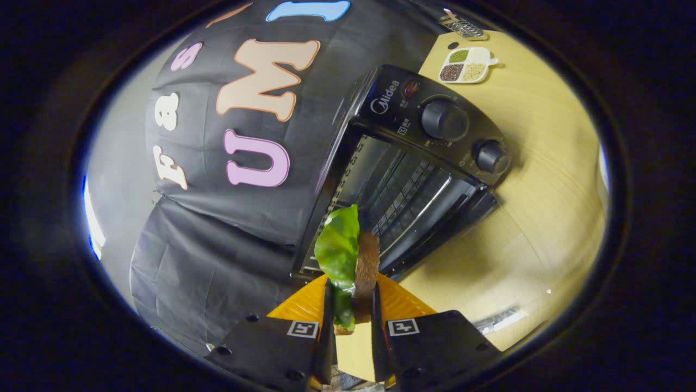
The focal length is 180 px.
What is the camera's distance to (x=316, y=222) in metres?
0.191

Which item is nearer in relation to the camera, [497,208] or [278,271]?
[497,208]

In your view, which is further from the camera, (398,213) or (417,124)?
(398,213)

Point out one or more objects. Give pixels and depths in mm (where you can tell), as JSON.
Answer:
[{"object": "small white divided dish", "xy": [466, 65]}, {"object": "black toaster oven", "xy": [430, 146], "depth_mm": 125}, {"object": "sandwich", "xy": [348, 256], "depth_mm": 113}, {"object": "wooden table", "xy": [544, 218]}, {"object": "wire rack", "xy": [403, 190]}]

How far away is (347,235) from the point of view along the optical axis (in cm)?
12.2

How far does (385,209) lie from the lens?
352mm

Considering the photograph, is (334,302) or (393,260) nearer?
(334,302)

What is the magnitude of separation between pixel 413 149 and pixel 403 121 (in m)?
0.029

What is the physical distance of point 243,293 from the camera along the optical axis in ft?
2.109

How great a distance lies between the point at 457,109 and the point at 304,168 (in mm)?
671

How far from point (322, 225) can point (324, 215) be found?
1.7 centimetres

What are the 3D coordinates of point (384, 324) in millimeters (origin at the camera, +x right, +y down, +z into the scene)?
(16, 67, 65)

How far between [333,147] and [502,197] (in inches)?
8.20

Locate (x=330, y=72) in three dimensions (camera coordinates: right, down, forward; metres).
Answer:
(-0.070, -0.483, 0.420)

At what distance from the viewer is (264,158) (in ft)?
2.128

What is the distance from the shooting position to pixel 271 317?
62mm

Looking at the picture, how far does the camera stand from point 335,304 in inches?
4.03

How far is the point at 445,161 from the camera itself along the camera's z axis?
13.6cm
